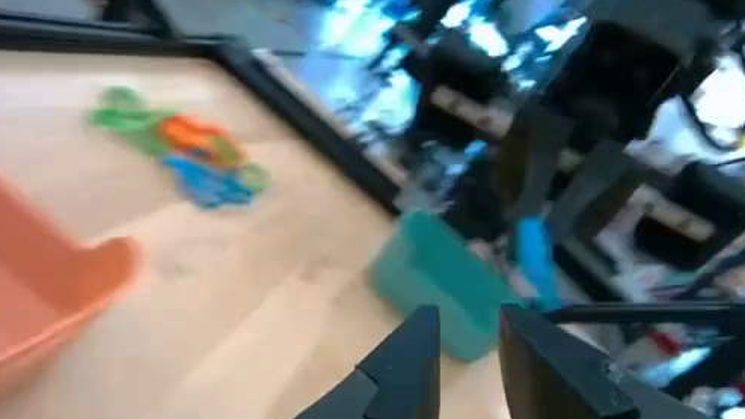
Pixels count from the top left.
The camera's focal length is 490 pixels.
**Question:** Is the teal basket at (410, 270) less than 20in from the gripper's fingertips?
**Answer:** Yes

**Question:** Report fingertip-to-orange basket at (21, 285) range. (in inches) Tell me briefly.
**Answer:** The fingertips are 8.9in from the orange basket at (21, 285).

